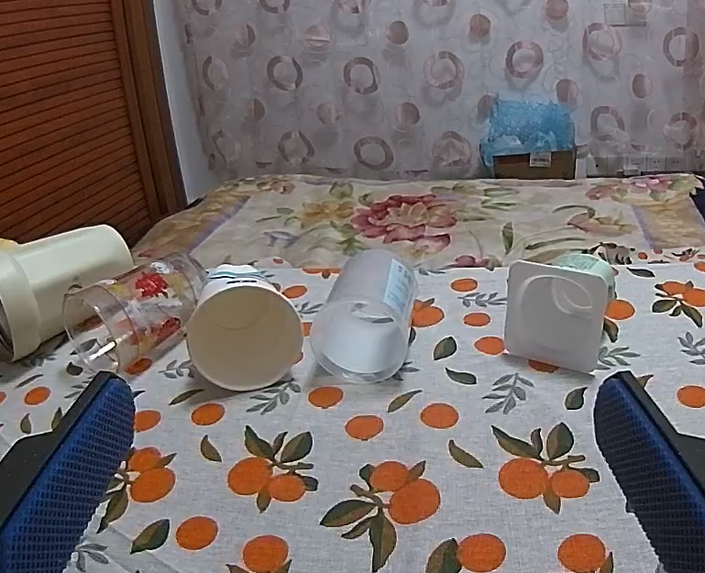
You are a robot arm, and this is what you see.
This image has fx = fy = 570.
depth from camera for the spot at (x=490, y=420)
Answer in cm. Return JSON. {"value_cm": 29.8}
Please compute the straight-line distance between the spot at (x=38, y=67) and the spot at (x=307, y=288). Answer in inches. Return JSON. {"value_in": 38.4}
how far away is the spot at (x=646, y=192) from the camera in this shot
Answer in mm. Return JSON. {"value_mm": 1304}
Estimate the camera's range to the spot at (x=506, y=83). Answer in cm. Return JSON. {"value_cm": 202.3}
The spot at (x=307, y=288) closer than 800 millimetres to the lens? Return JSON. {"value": true}
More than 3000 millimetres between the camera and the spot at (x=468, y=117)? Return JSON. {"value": false}
